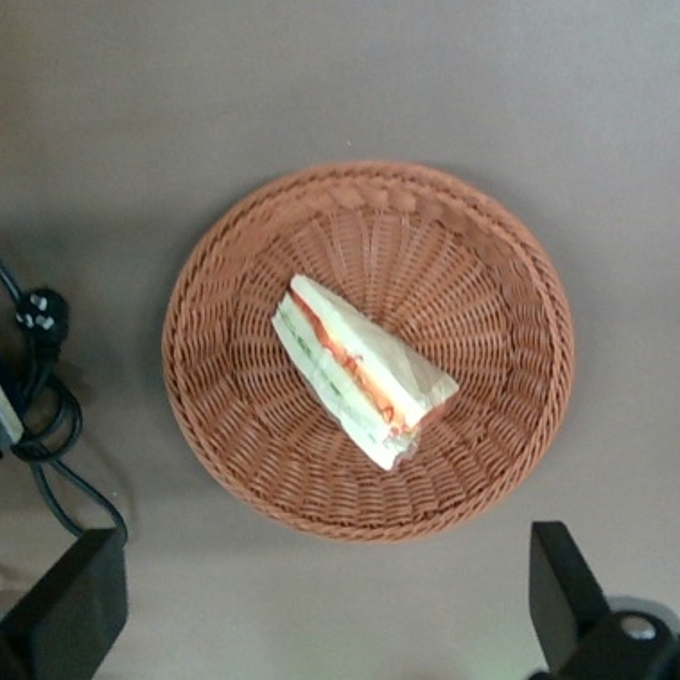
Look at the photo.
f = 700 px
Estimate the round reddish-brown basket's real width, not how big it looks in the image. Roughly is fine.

290 mm.

